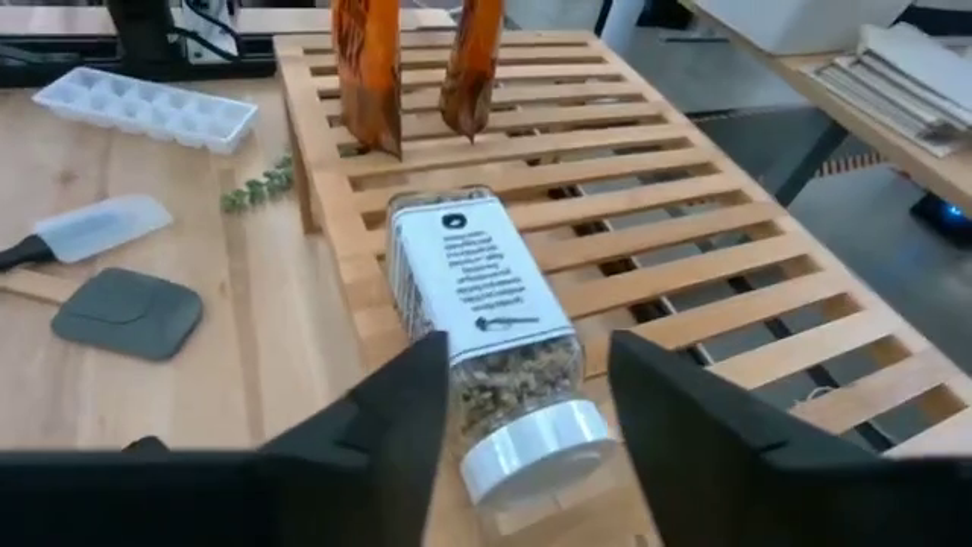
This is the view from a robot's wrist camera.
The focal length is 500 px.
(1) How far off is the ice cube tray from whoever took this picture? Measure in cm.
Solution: 48.0
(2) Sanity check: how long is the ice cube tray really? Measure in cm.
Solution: 19.0
